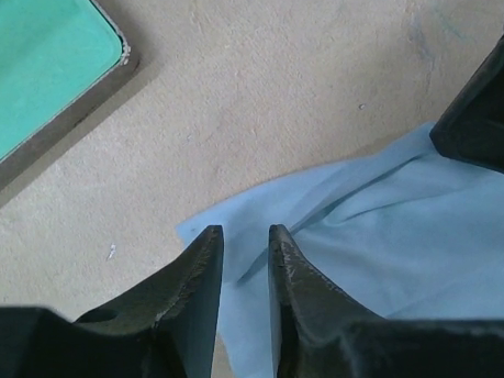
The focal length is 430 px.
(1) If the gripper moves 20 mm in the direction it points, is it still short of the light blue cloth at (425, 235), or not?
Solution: Nope.
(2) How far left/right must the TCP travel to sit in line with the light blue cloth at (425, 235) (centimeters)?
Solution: Right 7.0 cm.
